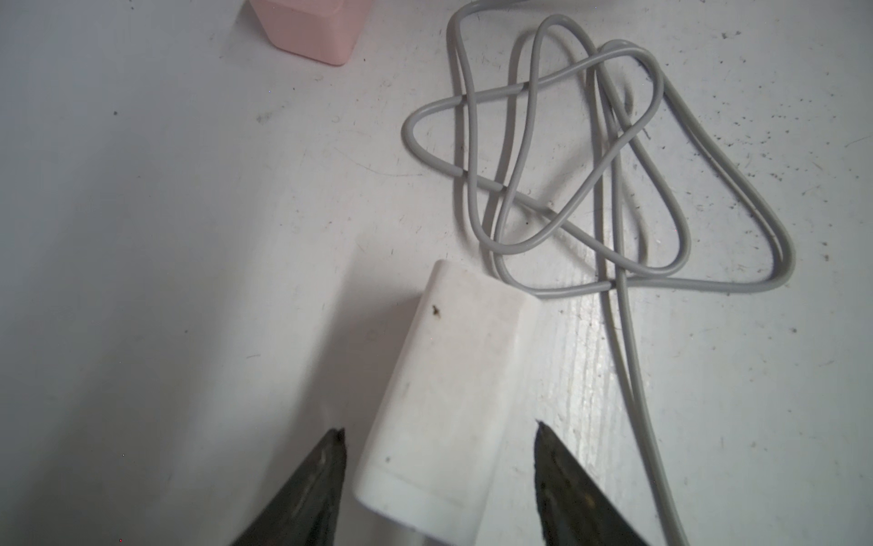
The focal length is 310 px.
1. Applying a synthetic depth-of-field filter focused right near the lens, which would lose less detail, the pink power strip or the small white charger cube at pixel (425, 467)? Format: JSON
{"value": "the small white charger cube"}
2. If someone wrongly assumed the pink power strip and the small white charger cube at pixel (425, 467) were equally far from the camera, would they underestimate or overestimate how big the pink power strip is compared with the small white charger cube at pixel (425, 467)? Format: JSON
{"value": "underestimate"}
